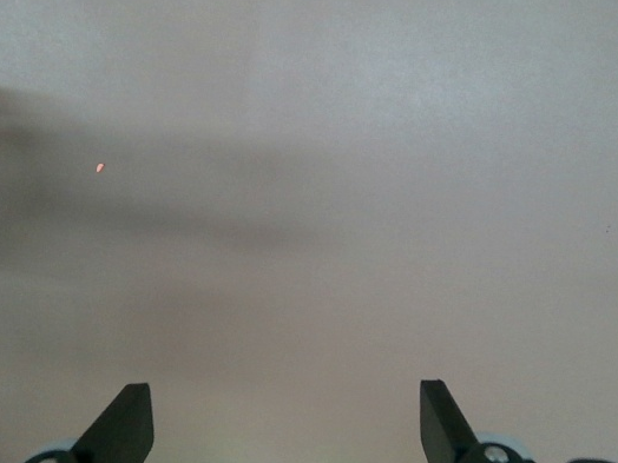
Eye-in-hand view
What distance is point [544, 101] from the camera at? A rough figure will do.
Roughly 53 cm from the viewpoint.

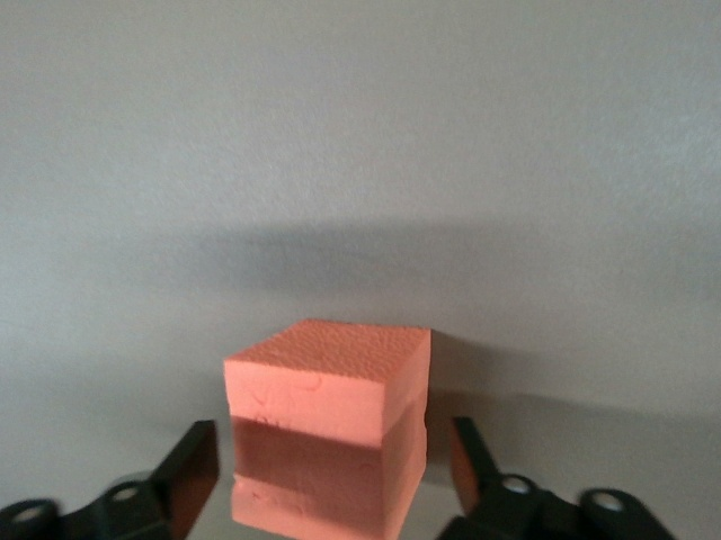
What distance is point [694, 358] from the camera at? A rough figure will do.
Roughly 15 cm from the viewpoint.

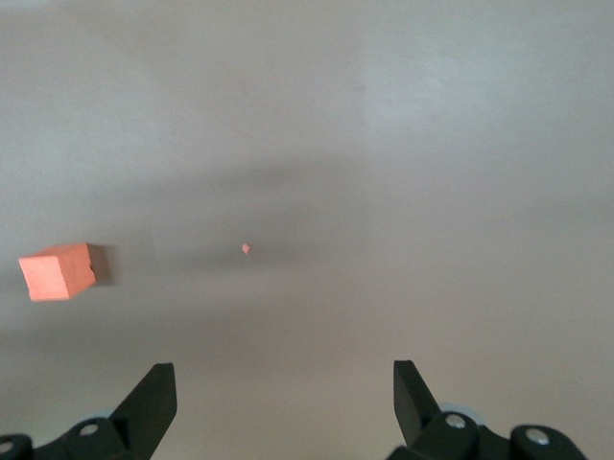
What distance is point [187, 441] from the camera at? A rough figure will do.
Roughly 64 cm from the viewpoint.

